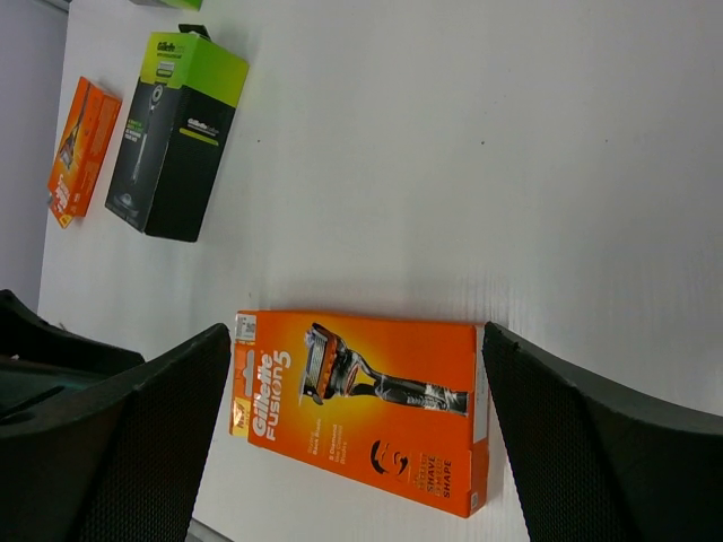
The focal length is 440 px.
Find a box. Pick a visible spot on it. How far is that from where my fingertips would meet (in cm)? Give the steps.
Where the fingertips would meet: at (353, 333), depth ≈ 14.9 cm
Box: at (367, 400), depth ≈ 26.6 cm
Ahead = object depth - fingertip depth = 26.6 - 14.9 = 11.7 cm
Right of the fingertips ≈ 0.7 cm
Down from the fingertips ≈ 5.7 cm
Distance = sqrt(ahead^2 + right^2 + down^2) = sqrt(11.7^2 + 0.7^2 + 5.7^2) = 13.0 cm
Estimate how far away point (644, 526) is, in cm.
6.8
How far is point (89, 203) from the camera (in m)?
0.616
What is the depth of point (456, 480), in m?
0.226
